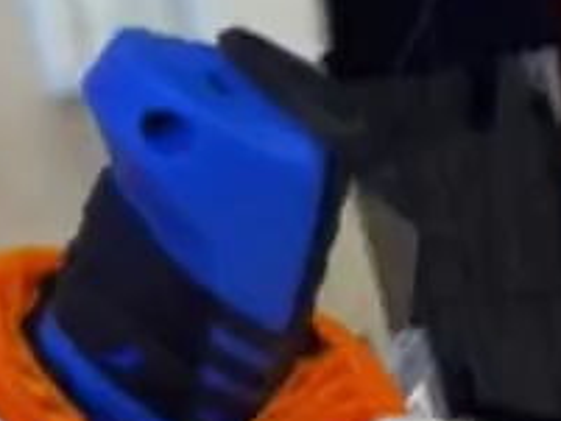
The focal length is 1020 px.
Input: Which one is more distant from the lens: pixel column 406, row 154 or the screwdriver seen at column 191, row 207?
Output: Pixel column 406, row 154, it's more distant.
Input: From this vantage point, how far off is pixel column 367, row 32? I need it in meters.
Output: The depth is 1.463 m.
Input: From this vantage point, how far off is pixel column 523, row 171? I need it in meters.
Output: About 3.157 m.
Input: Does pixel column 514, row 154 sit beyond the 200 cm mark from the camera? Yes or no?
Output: Yes.
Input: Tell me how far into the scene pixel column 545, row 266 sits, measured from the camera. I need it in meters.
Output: It's roughly 3.323 m from the lens.
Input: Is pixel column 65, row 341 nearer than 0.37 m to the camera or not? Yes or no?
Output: Yes.
